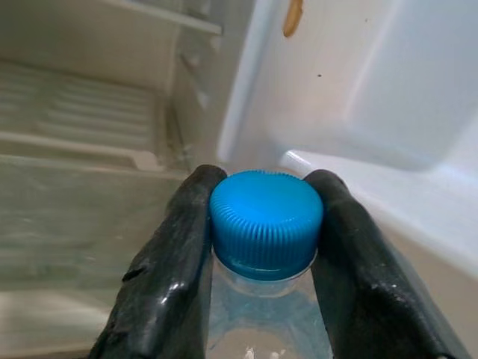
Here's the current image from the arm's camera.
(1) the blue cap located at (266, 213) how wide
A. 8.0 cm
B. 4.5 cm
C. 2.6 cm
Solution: C
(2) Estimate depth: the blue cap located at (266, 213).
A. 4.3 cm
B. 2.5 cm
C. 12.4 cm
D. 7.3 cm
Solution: D
